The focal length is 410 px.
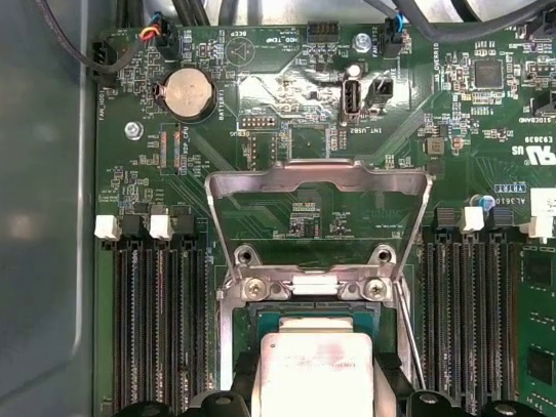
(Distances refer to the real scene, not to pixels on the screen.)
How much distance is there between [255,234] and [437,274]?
0.074m

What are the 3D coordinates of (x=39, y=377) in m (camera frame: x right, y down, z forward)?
(-0.080, 0.057, 0.138)

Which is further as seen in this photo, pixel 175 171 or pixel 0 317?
pixel 175 171

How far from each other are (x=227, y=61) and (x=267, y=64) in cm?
1.7

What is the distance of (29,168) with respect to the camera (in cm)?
13.5

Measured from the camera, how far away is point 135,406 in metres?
0.108

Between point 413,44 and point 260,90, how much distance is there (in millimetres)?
66

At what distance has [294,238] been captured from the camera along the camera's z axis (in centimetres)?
16.5

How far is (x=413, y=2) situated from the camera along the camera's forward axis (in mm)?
137

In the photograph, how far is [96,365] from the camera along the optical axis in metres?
0.165

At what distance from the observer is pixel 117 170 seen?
0.170 meters

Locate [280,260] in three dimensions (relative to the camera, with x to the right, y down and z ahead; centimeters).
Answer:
(0.1, 2.1, 16.4)

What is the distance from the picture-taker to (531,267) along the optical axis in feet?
0.470

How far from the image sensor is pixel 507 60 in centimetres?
16.3

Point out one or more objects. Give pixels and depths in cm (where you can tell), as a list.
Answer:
- round coin battery [186, 93]: 16.4 cm
- cpu cover [317, 175]

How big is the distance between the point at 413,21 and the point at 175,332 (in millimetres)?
148

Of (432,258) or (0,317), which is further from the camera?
(432,258)

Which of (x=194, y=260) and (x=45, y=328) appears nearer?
(x=45, y=328)
